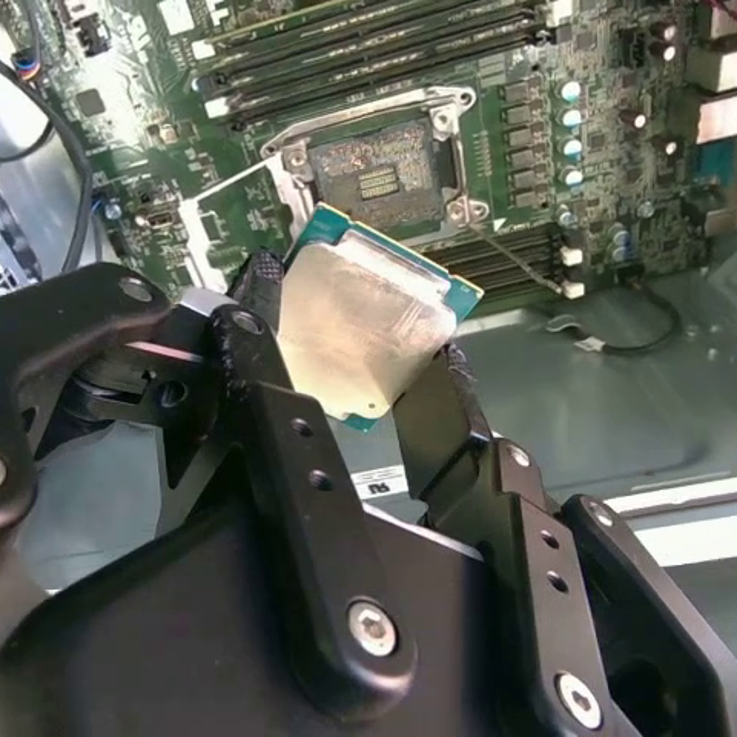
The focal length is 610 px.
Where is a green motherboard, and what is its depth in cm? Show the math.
Position in the image: (458, 123)
Endpoints: (88, 152), (731, 152)
Apparent span = 731 - 88 = 643 px
True span ≈ 30.3 cm
Distance = focal length · true span / apparent span = 610 · 30.3 / 643 = 28.7 cm
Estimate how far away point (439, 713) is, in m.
0.065
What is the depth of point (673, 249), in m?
0.319
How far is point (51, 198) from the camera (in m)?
0.324
